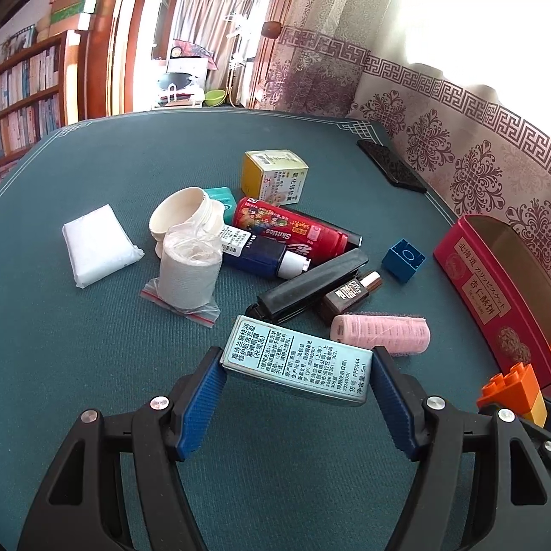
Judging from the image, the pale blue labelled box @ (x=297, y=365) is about 63 mm long.
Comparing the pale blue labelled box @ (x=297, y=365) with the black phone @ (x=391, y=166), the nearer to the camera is the pale blue labelled box.
